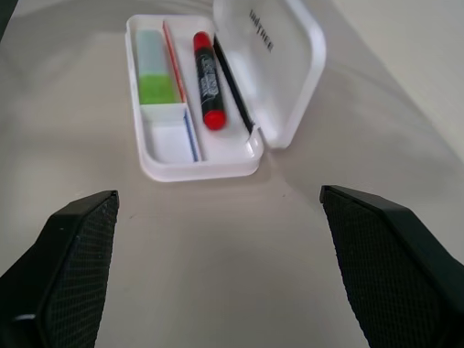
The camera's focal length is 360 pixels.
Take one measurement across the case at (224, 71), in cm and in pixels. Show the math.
Physical size: about 13.4 cm
Edges: (135, 135), (309, 12)
Size in the image = sqrt((309 - 135)^2 + (135 - 12)^2) = 213 px
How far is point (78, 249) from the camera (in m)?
0.069
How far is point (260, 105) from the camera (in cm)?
26.9
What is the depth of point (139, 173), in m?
0.246
